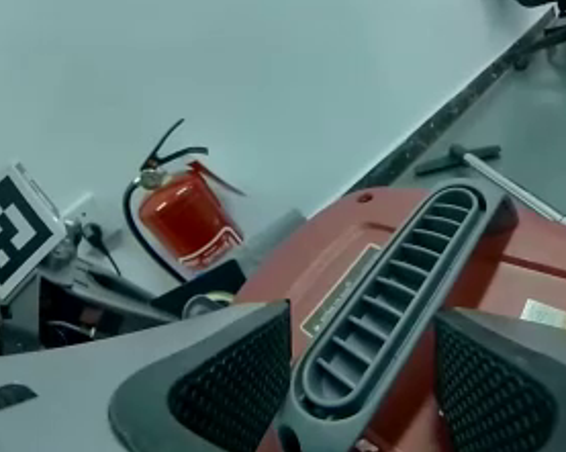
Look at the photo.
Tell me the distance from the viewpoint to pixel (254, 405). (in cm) 10.2 centimetres
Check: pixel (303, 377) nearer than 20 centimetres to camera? yes
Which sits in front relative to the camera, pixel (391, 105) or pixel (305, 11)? pixel (305, 11)
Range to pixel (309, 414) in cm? 10.3 centimetres
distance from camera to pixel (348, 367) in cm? 10.7 centimetres
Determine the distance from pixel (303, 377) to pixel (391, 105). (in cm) 86.9 centimetres
